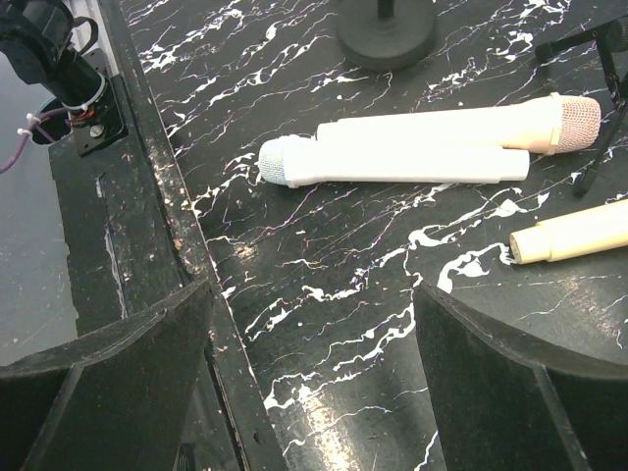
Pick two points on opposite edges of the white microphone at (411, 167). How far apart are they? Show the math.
Real size ≈ 22.9 cm
Opposite edges: (259, 160), (526, 174)
Apparent size = √((526 − 259)² + (174 − 160)²) = 267 px
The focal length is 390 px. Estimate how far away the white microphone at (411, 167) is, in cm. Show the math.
Depth = focal length × real size / apparent size = 390 × 22.9 / 267 = 33.4 cm
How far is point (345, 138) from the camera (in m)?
0.365
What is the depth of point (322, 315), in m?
0.326
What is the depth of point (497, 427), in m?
0.081
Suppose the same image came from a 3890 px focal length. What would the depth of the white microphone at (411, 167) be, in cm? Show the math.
Depth = focal length × real size / apparent size = 3890 × 22.9 / 267 = 333.6 cm
